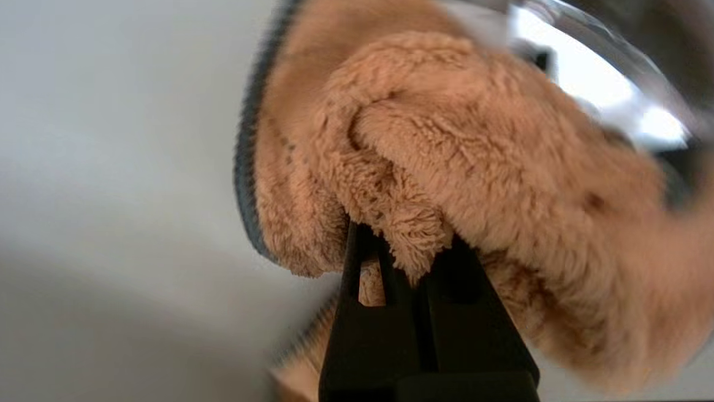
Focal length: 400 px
Q: Depth check: is pixel (x=236, y=68) in front of pixel (x=22, y=275) from the camera's point of view?
A: yes
Q: Depth check: is pixel (x=82, y=297) in front of pixel (x=294, y=257) from the camera's point of view?
A: no
Q: How far do you reckon pixel (x=22, y=275) is from pixel (x=37, y=293) in inches?
A: approx. 0.3 in
